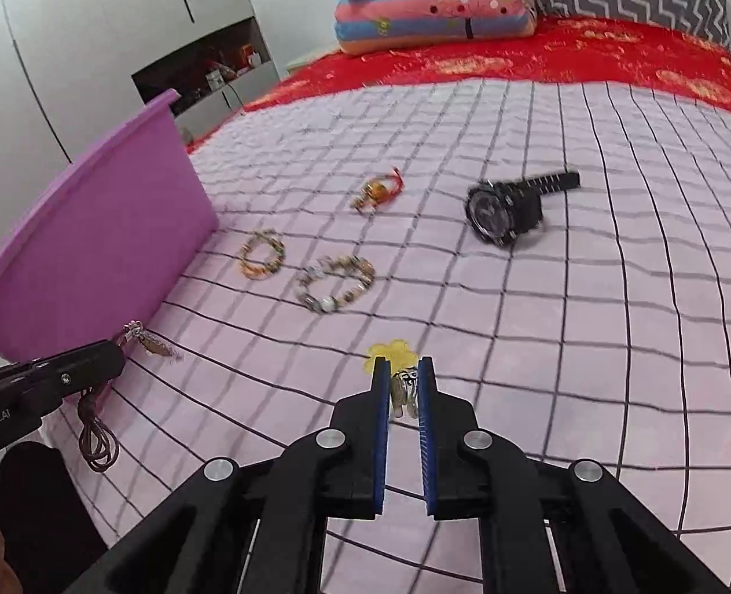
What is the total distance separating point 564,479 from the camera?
0.062 meters

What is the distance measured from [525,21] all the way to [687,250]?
0.946 metres

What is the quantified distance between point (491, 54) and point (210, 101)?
1714 millimetres

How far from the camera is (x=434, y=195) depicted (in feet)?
1.127

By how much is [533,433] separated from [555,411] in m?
0.019

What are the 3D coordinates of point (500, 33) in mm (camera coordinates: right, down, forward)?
(376, -777, 776)

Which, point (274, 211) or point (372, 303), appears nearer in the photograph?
point (372, 303)

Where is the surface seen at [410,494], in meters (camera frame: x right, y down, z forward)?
(0.022, 0.111, 0.176)

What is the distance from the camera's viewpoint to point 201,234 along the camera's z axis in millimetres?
408

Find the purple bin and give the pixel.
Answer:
[92,251]

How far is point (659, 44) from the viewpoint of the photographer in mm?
648

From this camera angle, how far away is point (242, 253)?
37.1 centimetres

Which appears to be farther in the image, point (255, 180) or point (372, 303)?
point (255, 180)

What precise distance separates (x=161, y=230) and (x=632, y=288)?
0.452 meters

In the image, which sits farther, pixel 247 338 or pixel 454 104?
pixel 454 104

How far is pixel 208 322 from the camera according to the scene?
0.318 meters

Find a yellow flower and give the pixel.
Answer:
(391, 354)

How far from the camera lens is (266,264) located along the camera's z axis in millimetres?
351

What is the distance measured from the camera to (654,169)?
11.14 inches
